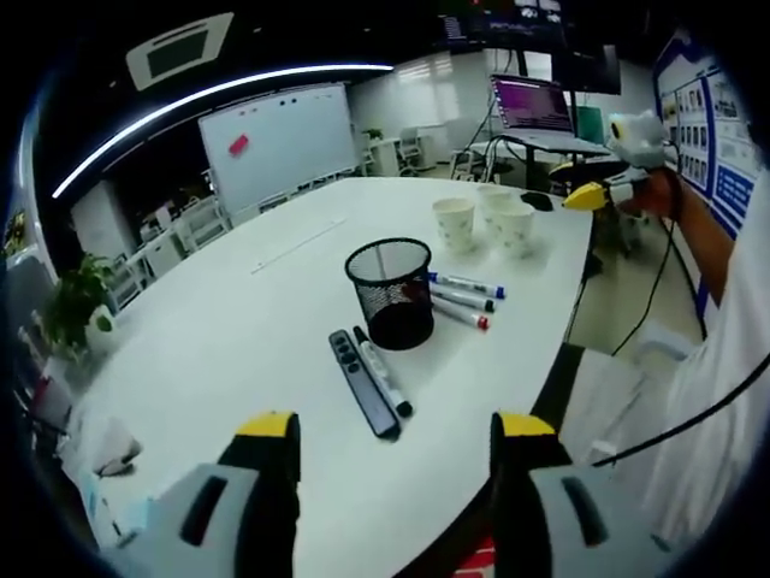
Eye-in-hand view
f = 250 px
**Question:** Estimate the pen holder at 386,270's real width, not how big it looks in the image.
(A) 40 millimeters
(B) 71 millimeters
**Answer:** (B) 71 millimeters

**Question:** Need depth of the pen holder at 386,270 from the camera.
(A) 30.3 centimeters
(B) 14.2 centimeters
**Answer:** (A) 30.3 centimeters

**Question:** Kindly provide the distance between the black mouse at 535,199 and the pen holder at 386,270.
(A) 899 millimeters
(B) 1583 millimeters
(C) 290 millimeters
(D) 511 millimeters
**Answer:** (D) 511 millimeters

